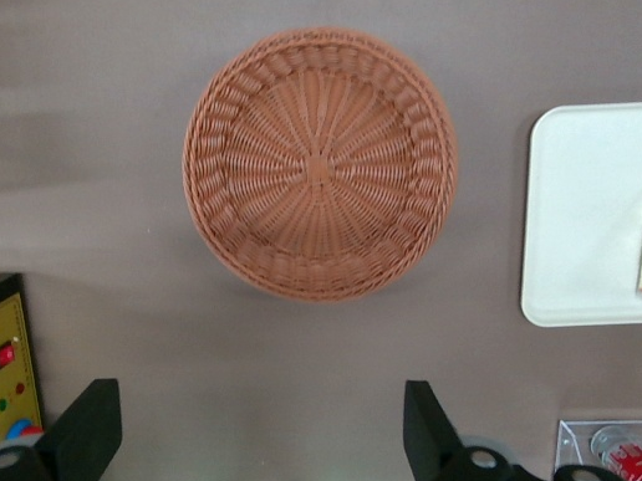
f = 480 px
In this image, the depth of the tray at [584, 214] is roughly 58.3 centimetres.
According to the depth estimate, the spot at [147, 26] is 53.0 centimetres from the camera.
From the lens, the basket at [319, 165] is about 55.4 centimetres away.
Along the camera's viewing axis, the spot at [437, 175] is 52.6 centimetres out.
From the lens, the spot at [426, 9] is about 52.7 centimetres away.
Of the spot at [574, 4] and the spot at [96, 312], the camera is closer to the spot at [574, 4].
